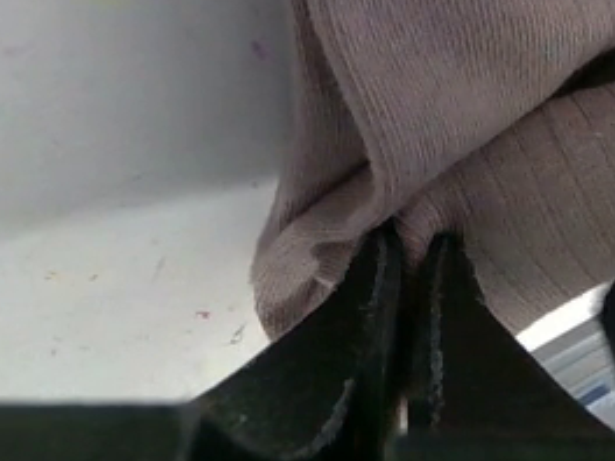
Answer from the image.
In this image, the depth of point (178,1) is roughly 11 centimeters.
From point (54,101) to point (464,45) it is 5 centimeters.
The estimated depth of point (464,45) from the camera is 12 centimeters.
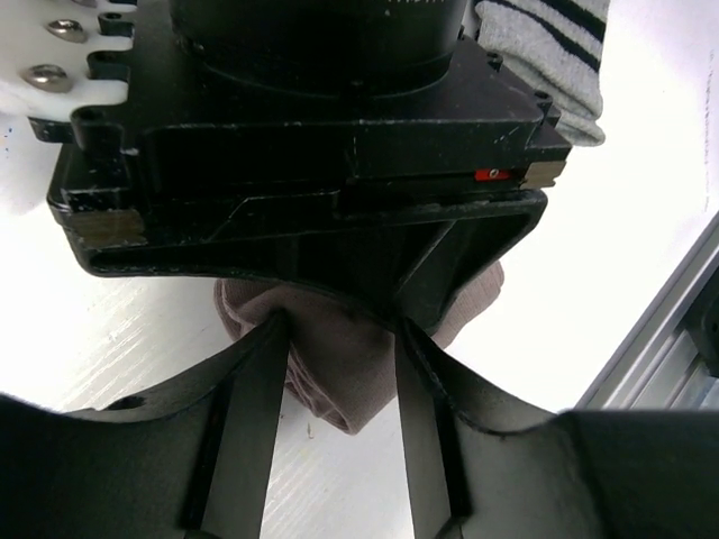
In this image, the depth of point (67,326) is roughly 14 centimeters.
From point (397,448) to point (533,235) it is 12 centimeters.
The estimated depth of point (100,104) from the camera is 6 centimeters.
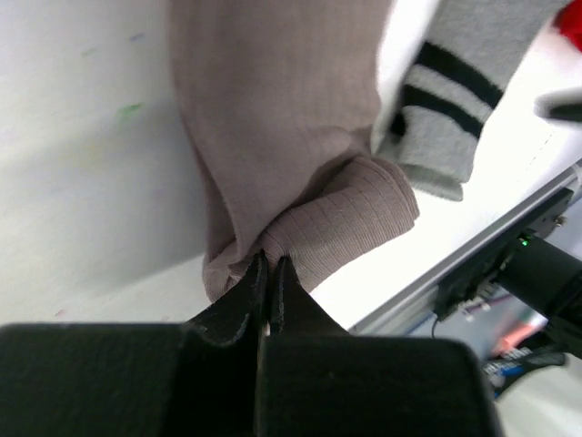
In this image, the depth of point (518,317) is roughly 66 centimeters.
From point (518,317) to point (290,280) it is 72 centimeters.
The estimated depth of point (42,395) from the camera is 3 centimeters.
